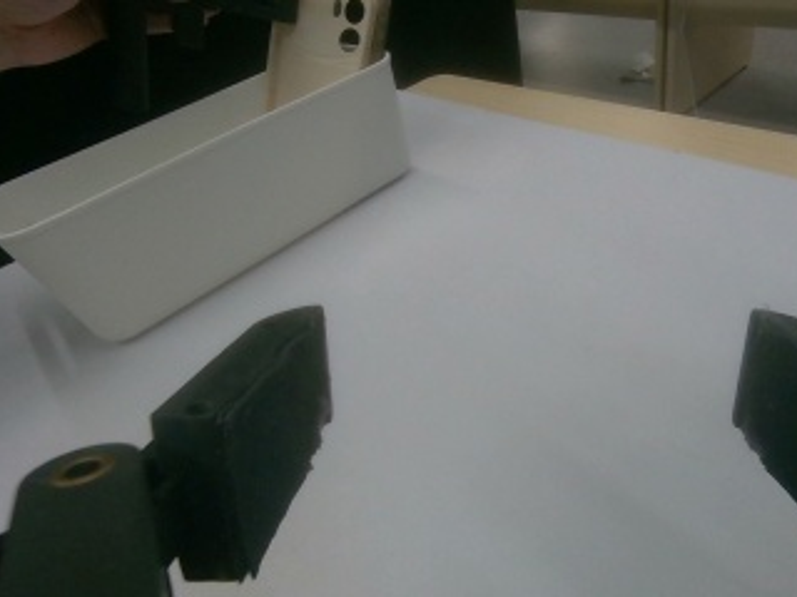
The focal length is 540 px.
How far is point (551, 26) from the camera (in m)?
2.929
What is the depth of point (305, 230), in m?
0.406
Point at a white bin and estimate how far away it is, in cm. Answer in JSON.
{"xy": [133, 230], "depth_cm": 32.3}
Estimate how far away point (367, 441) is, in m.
0.261
